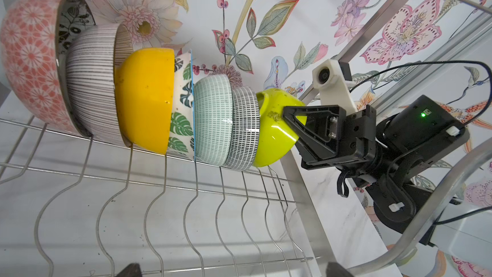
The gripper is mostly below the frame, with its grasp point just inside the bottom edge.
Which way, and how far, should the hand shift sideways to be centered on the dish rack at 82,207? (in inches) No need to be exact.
left: 6
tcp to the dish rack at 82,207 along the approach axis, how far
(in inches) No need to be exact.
4
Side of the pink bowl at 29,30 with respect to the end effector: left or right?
left
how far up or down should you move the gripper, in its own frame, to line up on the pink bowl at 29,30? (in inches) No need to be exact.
up: 4
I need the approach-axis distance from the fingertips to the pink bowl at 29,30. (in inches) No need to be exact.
4
